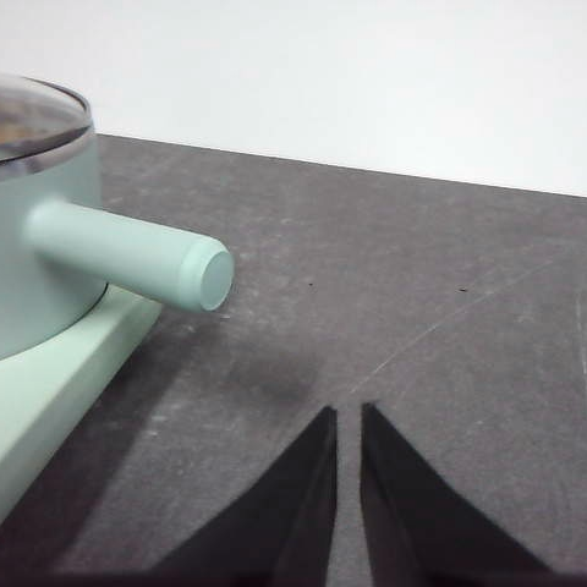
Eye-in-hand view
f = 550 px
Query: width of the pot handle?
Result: Around 2.8 cm, I'd say.
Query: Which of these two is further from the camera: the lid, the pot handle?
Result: It's the lid.
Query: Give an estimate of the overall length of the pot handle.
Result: close to 8.7 cm
